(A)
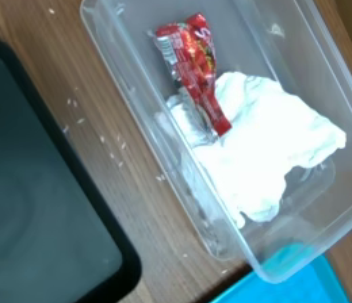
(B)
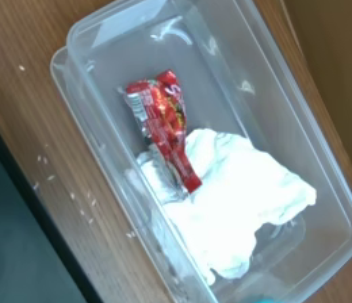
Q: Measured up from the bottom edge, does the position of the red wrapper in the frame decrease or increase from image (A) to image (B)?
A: decrease
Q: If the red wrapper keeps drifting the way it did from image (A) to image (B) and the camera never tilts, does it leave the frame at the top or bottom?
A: bottom
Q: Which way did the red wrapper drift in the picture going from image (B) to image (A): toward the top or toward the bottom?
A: toward the top
